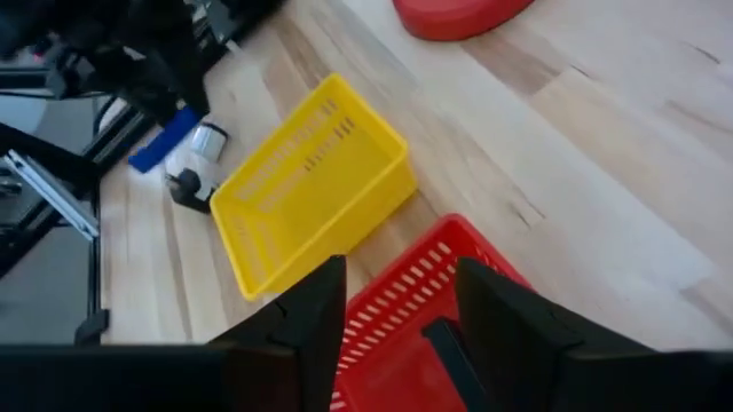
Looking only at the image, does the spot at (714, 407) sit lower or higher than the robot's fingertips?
In the image, the spot at (714, 407) appears lower than the robot's fingertips.

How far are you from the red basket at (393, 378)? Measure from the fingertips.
approx 16.2cm

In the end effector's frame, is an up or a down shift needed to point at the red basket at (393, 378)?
Move the gripper down.

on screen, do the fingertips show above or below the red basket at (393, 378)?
The fingertips appear above the red basket at (393, 378) in the photo.

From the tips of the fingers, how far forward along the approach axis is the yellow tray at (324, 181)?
The yellow tray at (324, 181): 22.6cm.

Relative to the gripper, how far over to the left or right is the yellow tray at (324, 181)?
From here, 4.8cm left.

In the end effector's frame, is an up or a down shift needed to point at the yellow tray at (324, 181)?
Move down.

